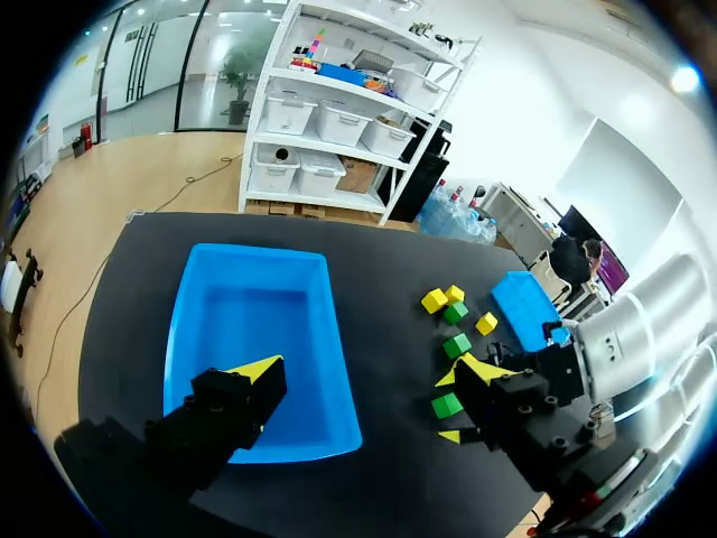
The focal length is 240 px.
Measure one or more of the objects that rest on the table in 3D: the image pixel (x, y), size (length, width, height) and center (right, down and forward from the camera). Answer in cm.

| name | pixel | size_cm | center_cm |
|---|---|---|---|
| green cube | [455, 346] | [3.2, 2.9, 3.0] | [15.7, 12.9, 34.7] |

